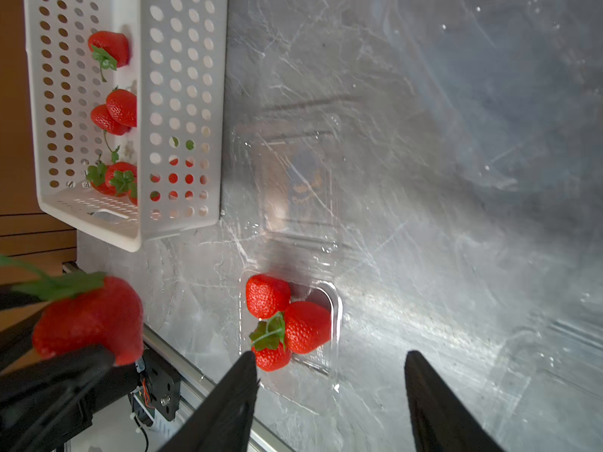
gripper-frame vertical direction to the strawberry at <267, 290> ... Down
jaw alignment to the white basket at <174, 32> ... Left: 13 centimeters, then up: 13 centimeters
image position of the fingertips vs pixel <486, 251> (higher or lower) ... Lower
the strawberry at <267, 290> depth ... 21 centimeters
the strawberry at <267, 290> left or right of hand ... Left
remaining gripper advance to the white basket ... 19 centimeters
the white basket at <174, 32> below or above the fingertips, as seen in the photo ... Above
